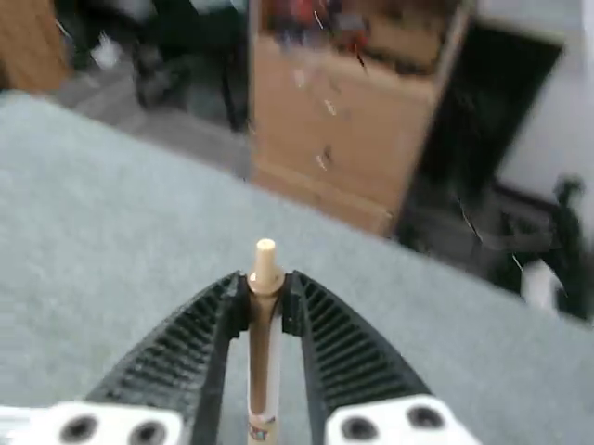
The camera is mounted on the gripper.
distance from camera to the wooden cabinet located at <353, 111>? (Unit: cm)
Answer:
121.4
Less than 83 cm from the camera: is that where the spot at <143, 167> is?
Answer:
yep
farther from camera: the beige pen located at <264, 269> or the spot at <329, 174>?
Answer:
spot at <329, 174>
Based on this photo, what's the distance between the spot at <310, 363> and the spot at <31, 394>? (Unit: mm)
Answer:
379
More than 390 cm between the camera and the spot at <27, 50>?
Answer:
nope
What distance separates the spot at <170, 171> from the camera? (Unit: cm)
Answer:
57.9
